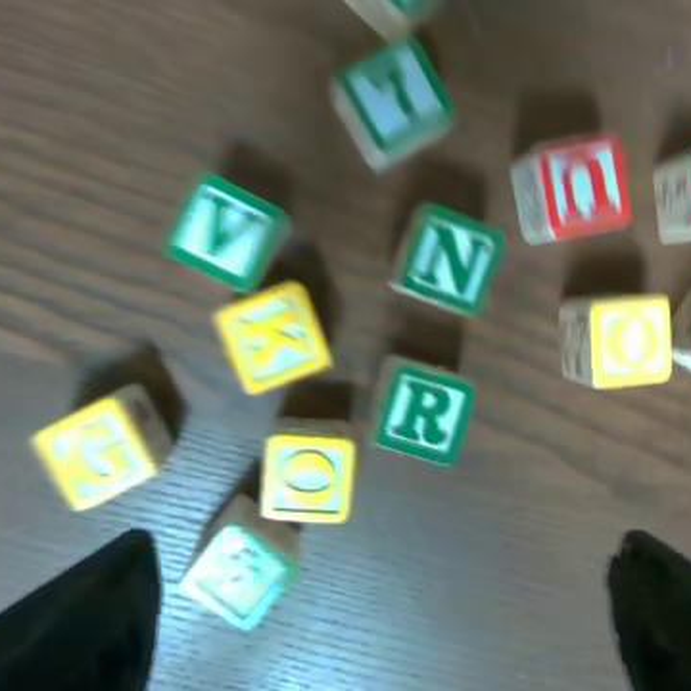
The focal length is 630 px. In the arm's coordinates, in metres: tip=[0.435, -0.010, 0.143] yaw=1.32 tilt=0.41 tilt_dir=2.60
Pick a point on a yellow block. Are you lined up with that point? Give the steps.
Yellow block: at (309, 461)
Spot straight below the gripper: (330, 408)
Gap right in the picture ≈ -0.008 m
Gap up in the picture ≈ -0.012 m
Picture right, in the arm's axes = (cos(yaw), sin(yaw)) = (cos(1.32), sin(1.32)) = (0.248, 0.969)
Picture up, in the arm's axes = (-sin(yaw), cos(yaw)) = (-0.969, 0.248)
Move = gap right × picture right + gap up × picture up = -0.008 × (0.248, 0.969) + (-0.012) × (-0.969, 0.248) = (0.010, -0.011) m
New position = tip + move = (0.435, -0.010) + (0.010, -0.011) = (0.445, -0.021) m
Length of the move = √(0.010² + (-0.011)²) = 0.015 m
Lined up (within 0.02 m)? 0.015 < 0.02, so yes
